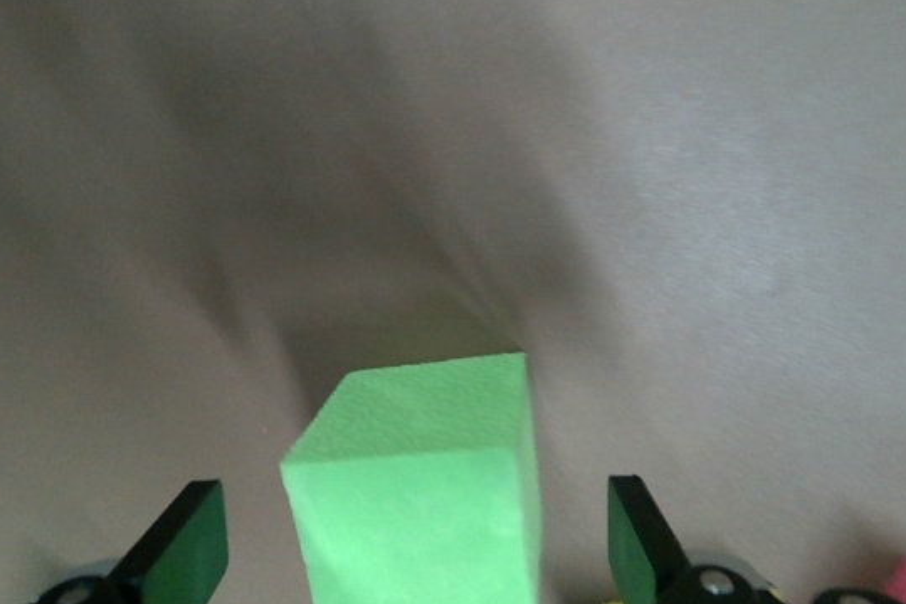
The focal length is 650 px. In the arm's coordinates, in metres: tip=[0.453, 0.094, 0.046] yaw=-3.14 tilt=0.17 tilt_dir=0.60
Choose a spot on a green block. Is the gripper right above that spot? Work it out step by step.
Green block: at (410, 480)
Where the gripper would land: (418, 485)
Gap right in the image ≈ 0.000 m
Gap up in the image ≈ 0.005 m
Image right, in the arm's axes = (cos(yaw), sin(yaw)) = (cos(-3.14), sin(-3.14)) = (-1.000, -0.002)
Image up, in the arm's axes = (-sin(yaw), cos(yaw)) = (0.002, -1.000)
Move = gap right × image right + gap up × image up = 0.000 × (-1.000, -0.002) + 0.005 × (0.002, -1.000) = (0.000, -0.005) m
Goal = tip + move = (0.453, 0.094) + (0.000, -0.005) = (0.453, 0.089) m
Distance to move = √(0.000² + (-0.005)²) = 0.005 m
Lined up (within 0.02 m)? 0.005 < 0.02, so yes
